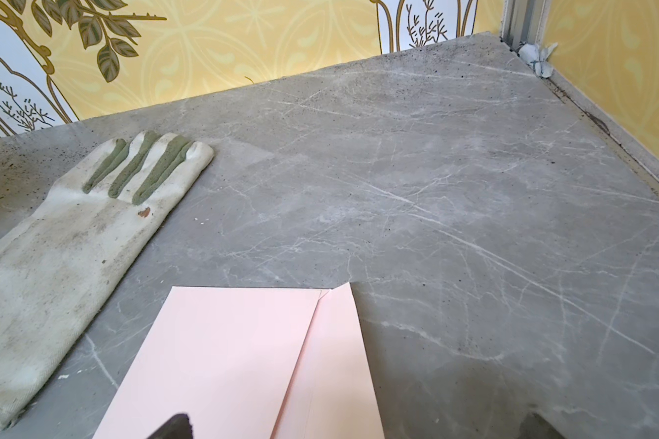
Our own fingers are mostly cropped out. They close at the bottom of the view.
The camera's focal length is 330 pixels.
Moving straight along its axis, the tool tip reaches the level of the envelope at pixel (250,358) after 0.08 m.
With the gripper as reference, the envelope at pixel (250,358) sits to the left.
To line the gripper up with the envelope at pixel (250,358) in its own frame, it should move 0.06 m to the left and 0.05 m down.
